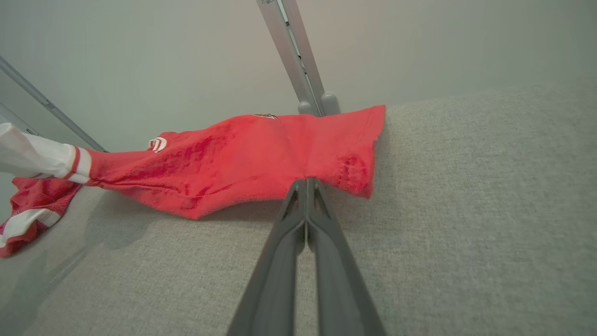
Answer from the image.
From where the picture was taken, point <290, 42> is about 51.1 cm away.
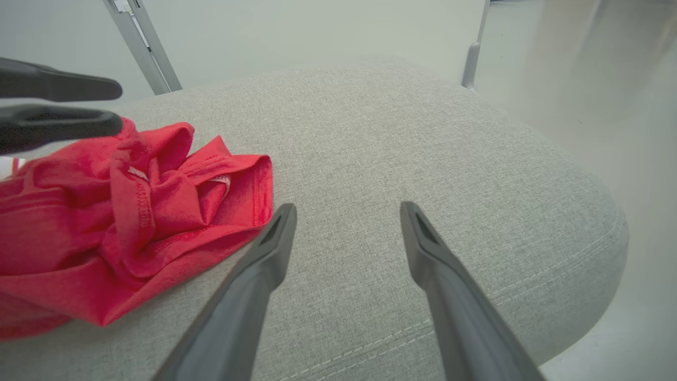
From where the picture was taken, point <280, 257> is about 8.5 cm away.
